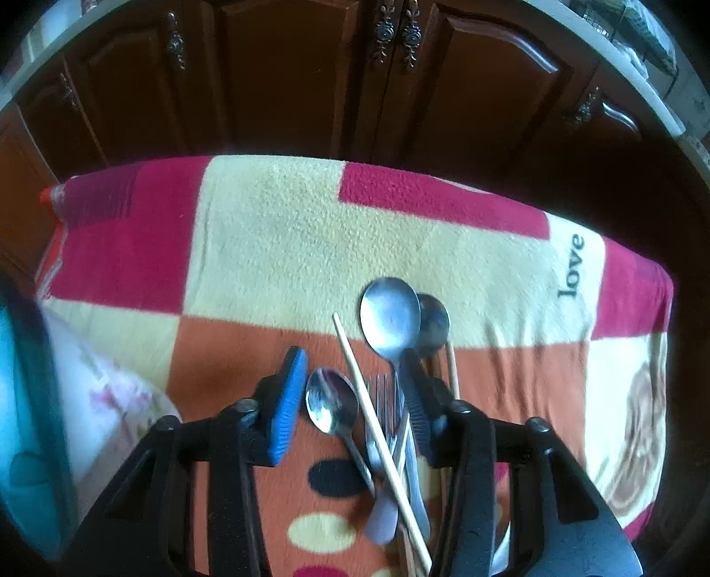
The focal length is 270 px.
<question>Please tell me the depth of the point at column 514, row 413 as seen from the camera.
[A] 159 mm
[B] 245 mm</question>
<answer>[A] 159 mm</answer>
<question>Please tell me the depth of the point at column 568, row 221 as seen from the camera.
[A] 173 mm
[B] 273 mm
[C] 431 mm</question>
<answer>[A] 173 mm</answer>
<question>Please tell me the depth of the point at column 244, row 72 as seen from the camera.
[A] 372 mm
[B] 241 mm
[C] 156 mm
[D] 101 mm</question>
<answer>[A] 372 mm</answer>
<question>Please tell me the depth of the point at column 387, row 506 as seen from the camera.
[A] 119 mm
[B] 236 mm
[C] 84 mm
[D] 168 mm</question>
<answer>[A] 119 mm</answer>
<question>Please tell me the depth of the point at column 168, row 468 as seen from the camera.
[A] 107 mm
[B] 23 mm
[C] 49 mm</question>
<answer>[C] 49 mm</answer>
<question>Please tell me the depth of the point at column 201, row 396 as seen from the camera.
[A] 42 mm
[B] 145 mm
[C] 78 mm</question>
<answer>[B] 145 mm</answer>
